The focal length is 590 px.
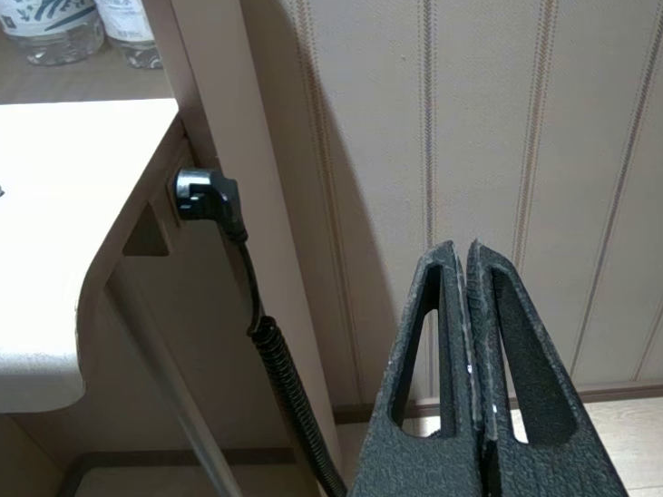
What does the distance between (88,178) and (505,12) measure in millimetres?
410

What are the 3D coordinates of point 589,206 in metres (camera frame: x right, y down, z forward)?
(0.327, -0.055, 0.711)

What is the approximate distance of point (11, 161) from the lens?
39.1 cm

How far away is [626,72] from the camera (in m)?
0.592

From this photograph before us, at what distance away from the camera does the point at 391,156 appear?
67.6 centimetres

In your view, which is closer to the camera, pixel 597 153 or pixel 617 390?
pixel 597 153

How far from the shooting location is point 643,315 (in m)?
0.850

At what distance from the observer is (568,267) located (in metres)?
0.784

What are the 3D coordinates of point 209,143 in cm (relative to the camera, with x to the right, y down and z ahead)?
(-8.4, -7.4, 43.3)

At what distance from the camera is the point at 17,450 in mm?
1005

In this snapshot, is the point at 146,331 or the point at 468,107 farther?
the point at 468,107

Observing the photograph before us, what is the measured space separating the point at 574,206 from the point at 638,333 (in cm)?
31.5

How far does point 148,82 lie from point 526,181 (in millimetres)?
437

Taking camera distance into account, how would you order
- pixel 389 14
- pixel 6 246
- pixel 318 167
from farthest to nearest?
pixel 318 167 > pixel 389 14 > pixel 6 246

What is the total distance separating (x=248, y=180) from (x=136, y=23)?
0.145 meters

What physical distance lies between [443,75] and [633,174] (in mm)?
274

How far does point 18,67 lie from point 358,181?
345 millimetres

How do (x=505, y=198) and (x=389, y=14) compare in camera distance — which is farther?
(x=505, y=198)

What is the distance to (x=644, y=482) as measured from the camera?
875 mm

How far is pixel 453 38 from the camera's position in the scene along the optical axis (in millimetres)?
580

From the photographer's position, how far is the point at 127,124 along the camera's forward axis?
412 millimetres

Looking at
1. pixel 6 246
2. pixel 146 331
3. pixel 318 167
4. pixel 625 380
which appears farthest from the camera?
pixel 625 380

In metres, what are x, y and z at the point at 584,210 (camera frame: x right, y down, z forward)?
(0.322, -0.050, 0.716)
